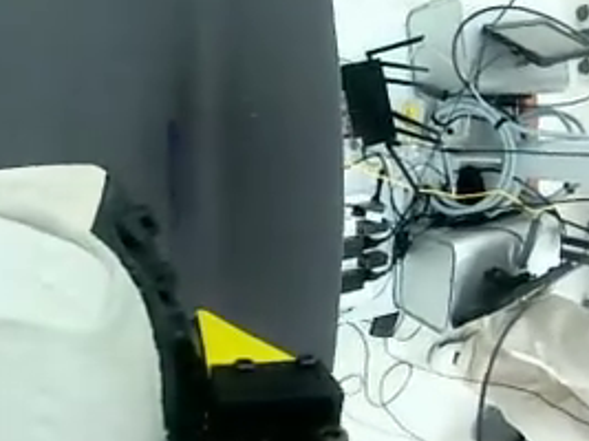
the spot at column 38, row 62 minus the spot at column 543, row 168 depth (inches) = -25.4
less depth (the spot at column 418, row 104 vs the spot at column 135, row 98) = spot at column 135, row 98
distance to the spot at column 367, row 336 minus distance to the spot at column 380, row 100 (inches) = 10.7
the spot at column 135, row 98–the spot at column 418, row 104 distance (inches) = 37.1
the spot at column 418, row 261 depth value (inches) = 44.2
